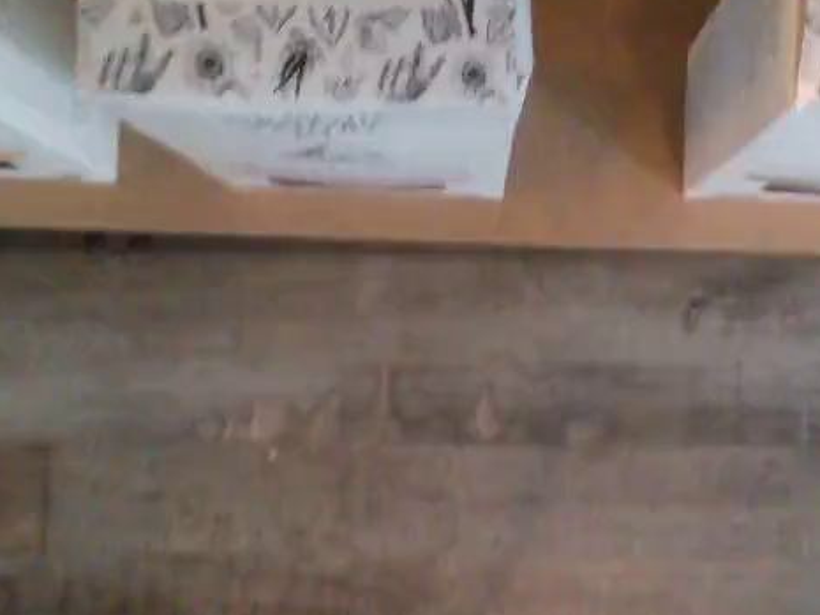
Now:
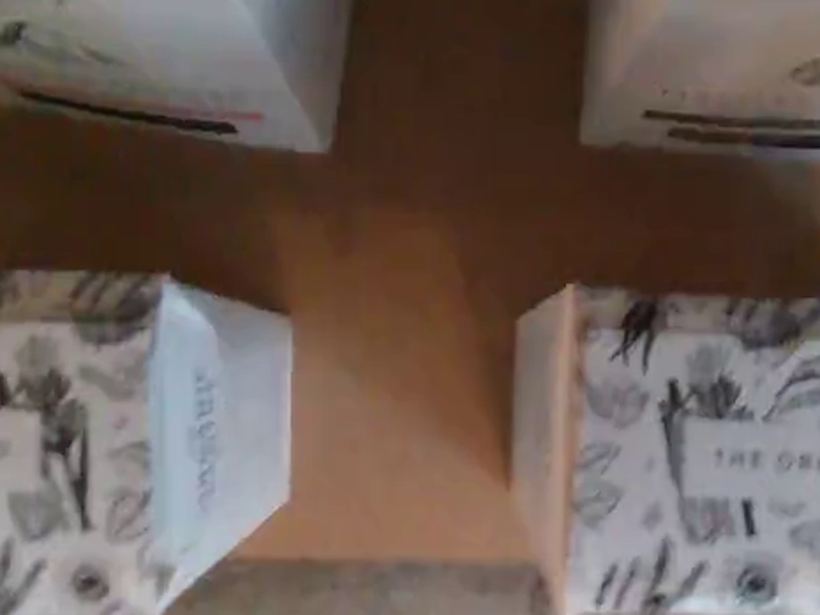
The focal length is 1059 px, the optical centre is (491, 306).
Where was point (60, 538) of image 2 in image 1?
[455, 41]
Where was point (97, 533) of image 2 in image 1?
[479, 38]
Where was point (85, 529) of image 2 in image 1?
[471, 35]
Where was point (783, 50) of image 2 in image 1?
out of view
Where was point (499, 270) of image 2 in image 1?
[670, 12]
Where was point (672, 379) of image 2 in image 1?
out of view
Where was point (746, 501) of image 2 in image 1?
out of view
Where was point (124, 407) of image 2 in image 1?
out of view
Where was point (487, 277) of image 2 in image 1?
[660, 18]
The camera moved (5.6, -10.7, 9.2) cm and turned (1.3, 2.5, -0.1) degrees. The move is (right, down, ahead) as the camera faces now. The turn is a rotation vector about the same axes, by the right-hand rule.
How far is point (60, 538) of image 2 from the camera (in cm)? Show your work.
Match in image 1: (455, 41)
Lens distortion: small
Without the rotation = (455, 41) rotated by (-1.3, -2.5, 0.1) degrees = (409, 66)
Disparity in y = 66 - 538 = -472 px
Pixels from centre = 66 - 306 = -240 px
Depth = (focal length × move down - pixels from centre × move ahead) / disparity = (1059 × (-10.7) - (-240) × 9.2) / (-472) = (-11331.3 - (-2208)) / (-472) = -9123.3 / (-472) = 19.3 cm
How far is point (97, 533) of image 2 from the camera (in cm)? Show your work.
Match in image 1: (479, 38)
Lens distortion: small
Without the rotation = (479, 38) rotated by (-1.3, -2.5, 0.1) degrees = (433, 63)
Disparity in y = 63 - 533 = -470 px
Pixels from centre = 63 - 306 = -243 px
Depth = (focal length × move down - pixels from centre × move ahead) / disparity = (1059 × (-10.7) - (-243) × 9.2) / (-470) = (-11331.3 - (-2235.6)) / (-470) = -9095.7 / (-470) = 19.4 cm
